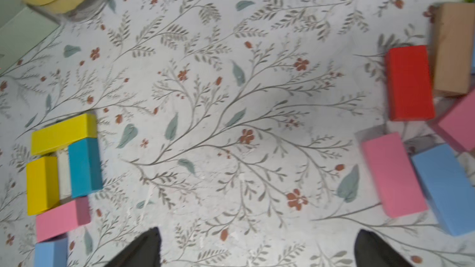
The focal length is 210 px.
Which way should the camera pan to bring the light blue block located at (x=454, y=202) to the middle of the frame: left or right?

Right

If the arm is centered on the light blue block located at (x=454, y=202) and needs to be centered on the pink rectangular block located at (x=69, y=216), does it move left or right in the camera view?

Left

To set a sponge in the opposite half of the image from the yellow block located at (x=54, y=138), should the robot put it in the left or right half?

Right

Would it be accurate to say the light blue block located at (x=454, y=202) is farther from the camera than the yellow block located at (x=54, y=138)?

No

